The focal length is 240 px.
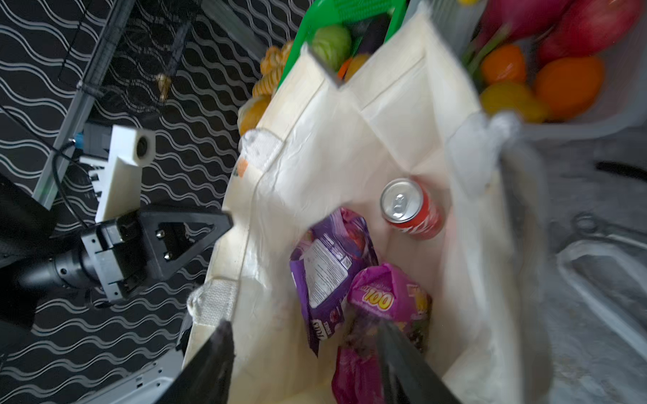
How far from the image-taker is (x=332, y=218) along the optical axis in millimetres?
317

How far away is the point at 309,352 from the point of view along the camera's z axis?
29.0 cm

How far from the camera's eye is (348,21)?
56.7cm

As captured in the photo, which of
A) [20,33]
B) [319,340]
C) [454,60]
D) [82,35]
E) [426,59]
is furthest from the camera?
[82,35]

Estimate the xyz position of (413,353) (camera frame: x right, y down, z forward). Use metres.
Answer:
(0.027, 0.043, 0.076)

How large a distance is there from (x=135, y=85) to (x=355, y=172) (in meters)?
0.574

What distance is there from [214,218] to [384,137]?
0.594ft

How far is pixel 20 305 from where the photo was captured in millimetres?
202

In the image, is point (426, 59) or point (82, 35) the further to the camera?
point (82, 35)

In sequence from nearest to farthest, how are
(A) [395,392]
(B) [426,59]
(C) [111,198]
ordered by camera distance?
(A) [395,392]
(B) [426,59]
(C) [111,198]

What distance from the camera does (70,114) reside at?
0.438 m

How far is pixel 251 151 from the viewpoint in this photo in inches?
9.49

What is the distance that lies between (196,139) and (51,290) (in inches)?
21.06

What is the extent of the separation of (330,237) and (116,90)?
584mm

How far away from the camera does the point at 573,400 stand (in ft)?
0.905

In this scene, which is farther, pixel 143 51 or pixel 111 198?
pixel 143 51

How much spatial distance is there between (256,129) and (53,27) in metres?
0.551

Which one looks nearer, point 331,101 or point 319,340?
point 331,101

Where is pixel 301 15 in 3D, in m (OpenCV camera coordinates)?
(-0.061, -0.471, 0.634)

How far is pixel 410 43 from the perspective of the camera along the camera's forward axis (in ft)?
0.549

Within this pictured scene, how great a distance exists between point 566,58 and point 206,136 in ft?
2.421

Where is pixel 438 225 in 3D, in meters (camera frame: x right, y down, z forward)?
(0.160, 0.030, 0.352)

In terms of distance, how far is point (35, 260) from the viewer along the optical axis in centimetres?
19.7
